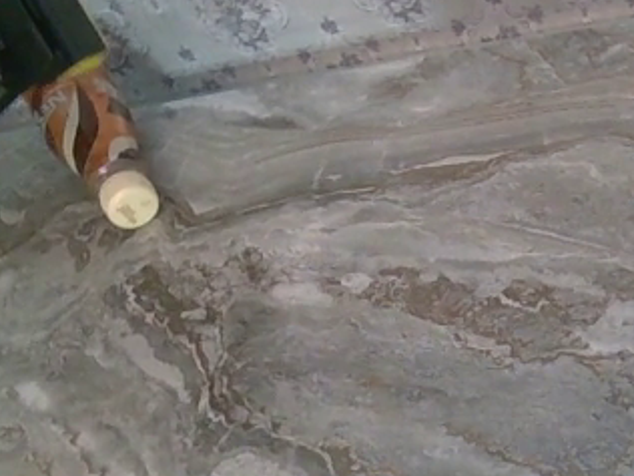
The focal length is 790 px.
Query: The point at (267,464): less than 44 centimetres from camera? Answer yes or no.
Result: Yes.
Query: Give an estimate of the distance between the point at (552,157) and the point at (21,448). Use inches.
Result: 12 inches.
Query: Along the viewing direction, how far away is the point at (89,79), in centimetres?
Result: 55 centimetres.
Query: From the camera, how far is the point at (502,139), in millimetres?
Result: 438 millimetres.
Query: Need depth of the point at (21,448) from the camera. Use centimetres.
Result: 42 centimetres.
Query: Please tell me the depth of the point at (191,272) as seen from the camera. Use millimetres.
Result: 462 millimetres.
